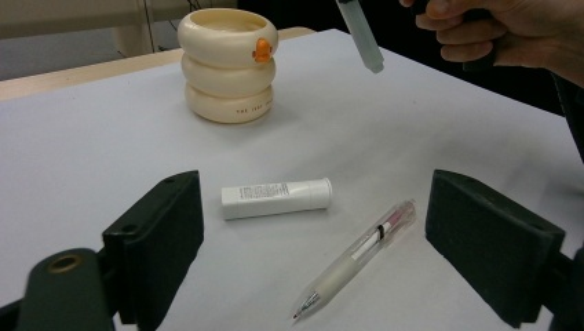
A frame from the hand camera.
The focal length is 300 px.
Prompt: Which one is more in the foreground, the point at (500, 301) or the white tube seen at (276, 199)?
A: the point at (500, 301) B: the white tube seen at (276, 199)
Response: A

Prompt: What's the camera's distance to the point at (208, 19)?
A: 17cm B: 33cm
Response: B

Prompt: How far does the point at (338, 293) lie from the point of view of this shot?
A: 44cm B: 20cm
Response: B

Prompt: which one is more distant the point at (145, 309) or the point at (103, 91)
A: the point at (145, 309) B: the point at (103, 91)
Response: B

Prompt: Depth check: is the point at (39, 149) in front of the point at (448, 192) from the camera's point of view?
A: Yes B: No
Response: B

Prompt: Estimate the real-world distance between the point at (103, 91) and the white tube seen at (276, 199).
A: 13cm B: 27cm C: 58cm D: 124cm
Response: B

